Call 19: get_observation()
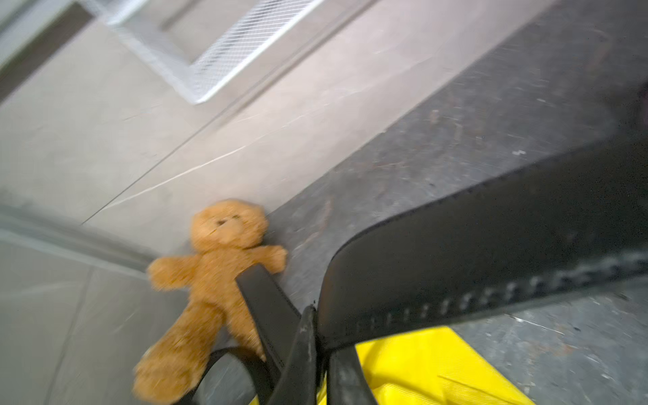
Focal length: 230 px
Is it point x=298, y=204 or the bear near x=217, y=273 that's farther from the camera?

point x=298, y=204

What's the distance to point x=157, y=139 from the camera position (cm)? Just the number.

36.9

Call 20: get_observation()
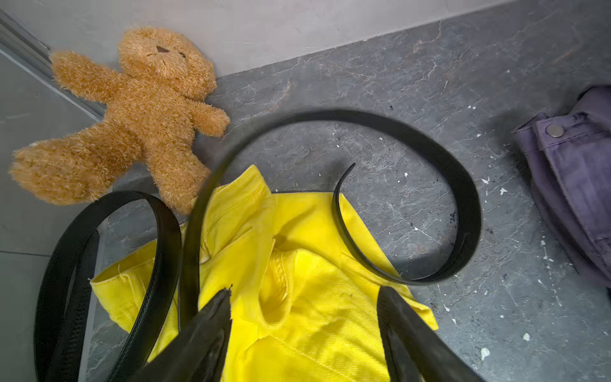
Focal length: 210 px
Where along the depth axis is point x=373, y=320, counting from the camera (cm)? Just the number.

21.9

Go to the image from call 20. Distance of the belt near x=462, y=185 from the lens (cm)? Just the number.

30.7

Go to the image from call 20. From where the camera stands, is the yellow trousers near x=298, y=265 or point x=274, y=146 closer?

yellow trousers near x=298, y=265

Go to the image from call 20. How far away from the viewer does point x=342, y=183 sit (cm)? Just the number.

33.3

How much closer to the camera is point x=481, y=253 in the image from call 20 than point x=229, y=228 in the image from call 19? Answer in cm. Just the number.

14.1

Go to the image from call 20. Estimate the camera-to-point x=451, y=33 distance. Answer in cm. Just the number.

43.1

